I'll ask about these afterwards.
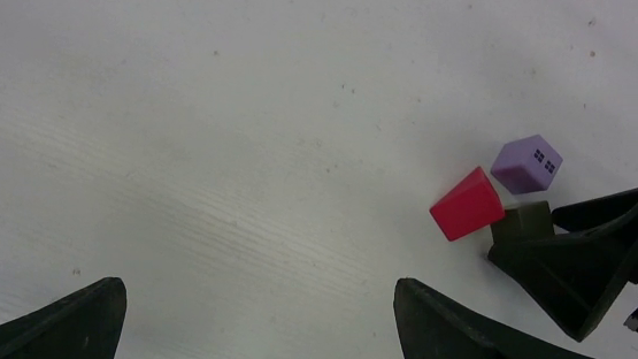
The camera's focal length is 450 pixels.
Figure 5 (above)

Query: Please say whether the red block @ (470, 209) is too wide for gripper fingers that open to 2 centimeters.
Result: yes
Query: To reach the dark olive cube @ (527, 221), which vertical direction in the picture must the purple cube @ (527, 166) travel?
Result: down
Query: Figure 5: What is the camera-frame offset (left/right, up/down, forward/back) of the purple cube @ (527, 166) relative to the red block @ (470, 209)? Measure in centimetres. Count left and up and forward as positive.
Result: -4.2, 3.0, 0.4
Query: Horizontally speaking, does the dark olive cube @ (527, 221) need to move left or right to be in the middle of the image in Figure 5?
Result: left
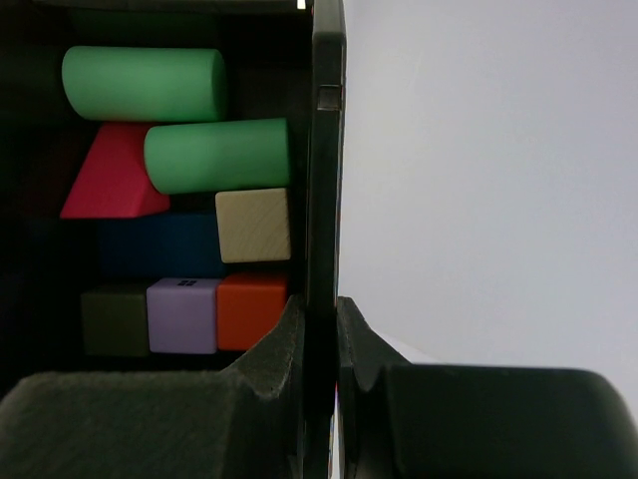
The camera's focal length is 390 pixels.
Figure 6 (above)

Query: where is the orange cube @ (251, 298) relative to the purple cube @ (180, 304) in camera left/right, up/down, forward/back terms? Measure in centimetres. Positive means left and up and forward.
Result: -3.1, 0.3, -0.2
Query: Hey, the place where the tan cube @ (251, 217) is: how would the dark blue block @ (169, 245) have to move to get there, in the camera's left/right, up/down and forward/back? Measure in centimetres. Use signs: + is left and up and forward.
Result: -4.2, 1.1, -2.1
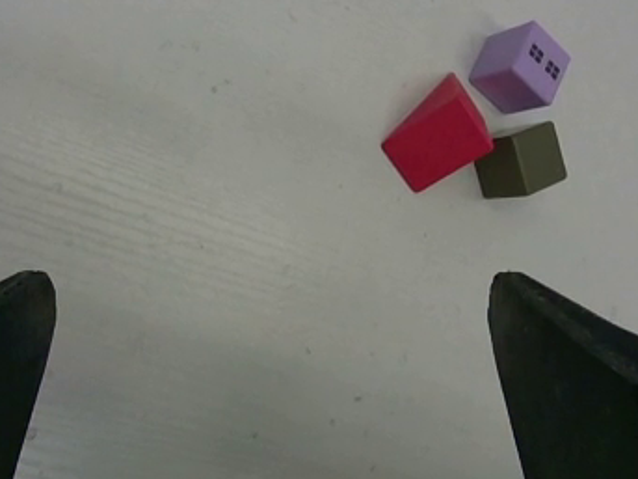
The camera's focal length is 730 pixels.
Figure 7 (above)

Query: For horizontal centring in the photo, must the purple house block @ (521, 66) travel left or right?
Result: left
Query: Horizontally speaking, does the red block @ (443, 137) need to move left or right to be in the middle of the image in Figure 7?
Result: left
